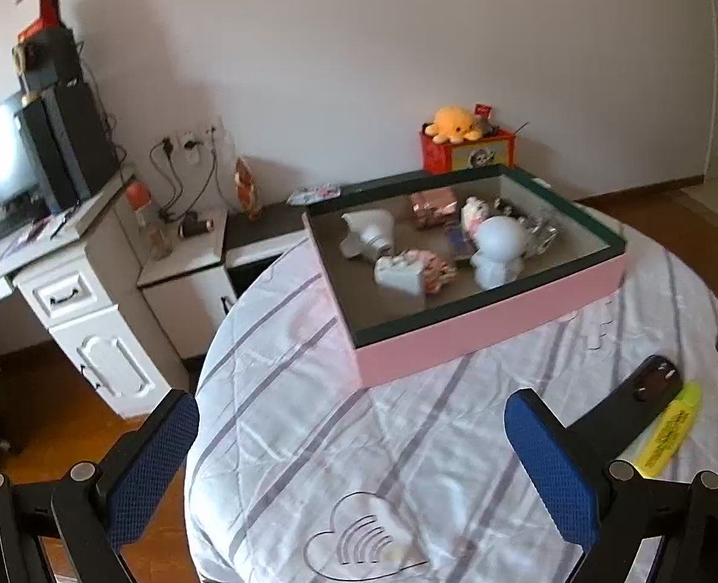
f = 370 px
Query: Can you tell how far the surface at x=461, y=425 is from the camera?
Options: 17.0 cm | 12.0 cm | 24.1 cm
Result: 24.1 cm
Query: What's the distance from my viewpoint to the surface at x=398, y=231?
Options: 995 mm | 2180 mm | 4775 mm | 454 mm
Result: 454 mm
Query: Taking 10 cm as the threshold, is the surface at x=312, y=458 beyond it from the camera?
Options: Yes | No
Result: Yes
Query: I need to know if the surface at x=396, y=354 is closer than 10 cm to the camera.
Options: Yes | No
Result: No
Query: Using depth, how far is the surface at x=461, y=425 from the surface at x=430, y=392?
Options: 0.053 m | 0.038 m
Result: 0.038 m
